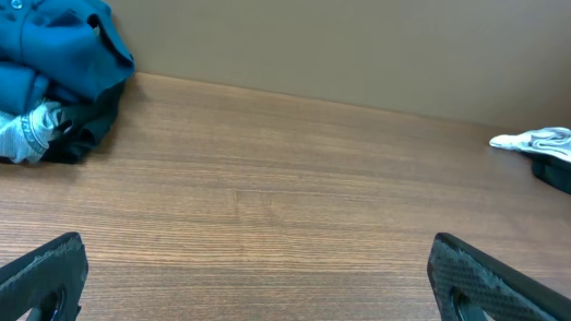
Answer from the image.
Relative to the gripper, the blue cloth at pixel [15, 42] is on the left.
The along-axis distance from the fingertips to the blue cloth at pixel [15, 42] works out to 0.263 metres.
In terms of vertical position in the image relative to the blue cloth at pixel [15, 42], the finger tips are further down.
